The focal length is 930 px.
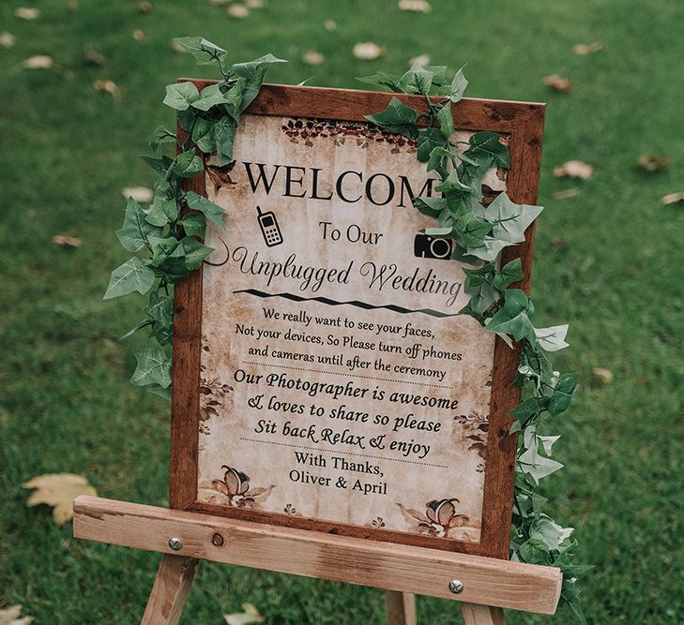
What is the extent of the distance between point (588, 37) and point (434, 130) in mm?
4186

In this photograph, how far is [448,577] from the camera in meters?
1.43

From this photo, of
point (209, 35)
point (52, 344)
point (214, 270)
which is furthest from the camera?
point (209, 35)

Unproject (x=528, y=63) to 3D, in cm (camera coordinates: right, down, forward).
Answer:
(96, -129, 482)

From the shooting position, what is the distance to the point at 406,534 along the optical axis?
148cm

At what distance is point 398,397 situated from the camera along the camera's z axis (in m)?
1.45

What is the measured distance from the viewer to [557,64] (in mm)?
4848

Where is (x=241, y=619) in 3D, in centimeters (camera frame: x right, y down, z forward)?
(-24, 74, 226)

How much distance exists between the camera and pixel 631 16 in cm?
529

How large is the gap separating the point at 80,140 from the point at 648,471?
3.15m

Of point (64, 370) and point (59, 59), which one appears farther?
point (59, 59)

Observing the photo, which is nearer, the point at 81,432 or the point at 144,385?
the point at 144,385

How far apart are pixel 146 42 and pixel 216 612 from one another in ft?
12.2

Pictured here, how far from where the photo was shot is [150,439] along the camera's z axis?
2908 millimetres

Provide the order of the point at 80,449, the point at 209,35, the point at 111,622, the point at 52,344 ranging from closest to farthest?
1. the point at 111,622
2. the point at 80,449
3. the point at 52,344
4. the point at 209,35

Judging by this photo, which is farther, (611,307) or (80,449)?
(611,307)

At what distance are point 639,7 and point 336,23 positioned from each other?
1.76 metres

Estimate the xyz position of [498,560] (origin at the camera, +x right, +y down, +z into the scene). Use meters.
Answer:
(0.24, 0.38, 1.44)

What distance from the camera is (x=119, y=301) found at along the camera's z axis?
358 cm

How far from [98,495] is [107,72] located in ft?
10.1

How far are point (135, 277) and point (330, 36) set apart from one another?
3.85 metres

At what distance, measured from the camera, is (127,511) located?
1556 mm

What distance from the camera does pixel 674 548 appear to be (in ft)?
8.18
